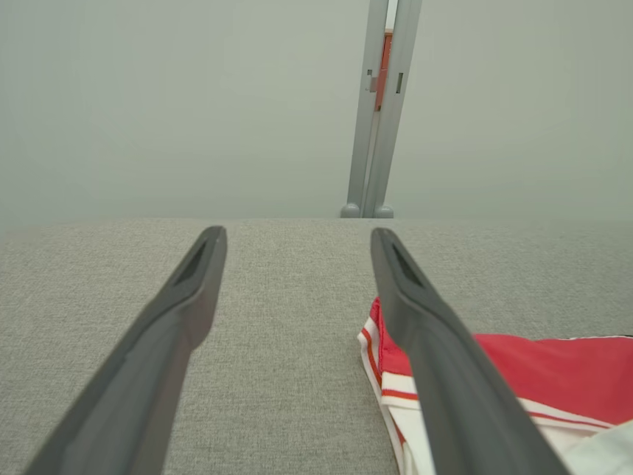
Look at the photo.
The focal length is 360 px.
Query: Depth reading at point (560,118)? Reply in plain English.
Result: Around 69 centimeters.
Query: Give me the direct distance from point (451,229) to point (560,118). Reply in plain English.
Result: ~45 centimeters
Query: Does point (451,229) fall at a range of less than 60 centimeters from the camera? Answer yes or no.
Result: Yes
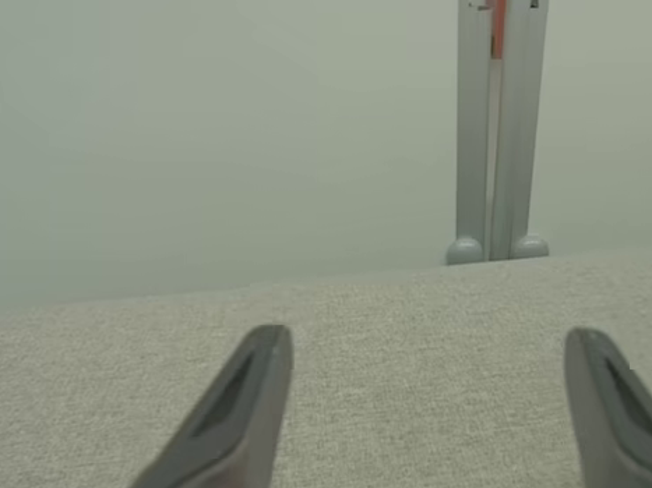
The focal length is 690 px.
Query: Depth reading at point (486,9)? Reply in plain English.
Result: Around 62 centimeters.
Query: Give me the direct distance from point (168,168) to point (506,423). Reply in plain English.
Result: ~49 centimeters
Query: Does point (168,168) fall at a range of less than 50 centimeters from the camera? Answer yes or no.
Result: No
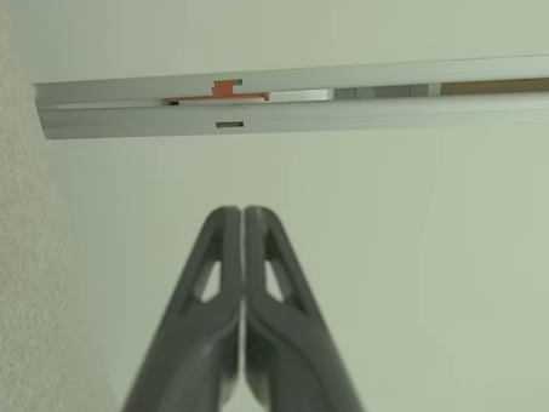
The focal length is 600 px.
Query: Depth reading at point (199,83)? Reply in plain English.
Result: Around 73 centimeters.
Query: Give me the direct distance from point (4,59) to point (199,83). Reply in plain English.
Result: ~38 centimeters
Query: Does point (282,62) fall at a range of less than 90 centimeters from the camera? Answer yes or no.
Result: Yes
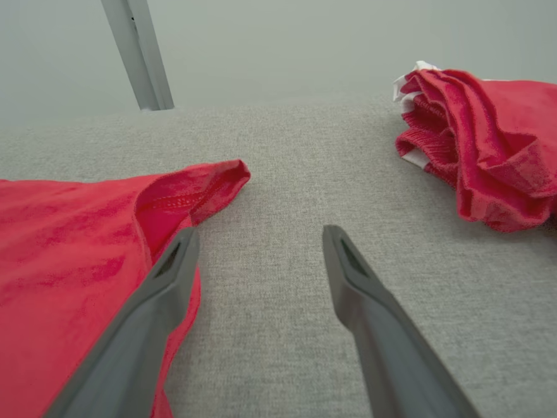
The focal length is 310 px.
Query: Depth reading at point (316,258)? Reply in plain English.
Result: Around 16 centimeters.
Query: Give me the direct distance from point (126,219) to point (154,169). Reply in plain English.
Result: ~7 centimeters
Query: Does point (289,371) fall at a range of less than 20 centimeters from the camera? Answer yes or no.
Result: Yes
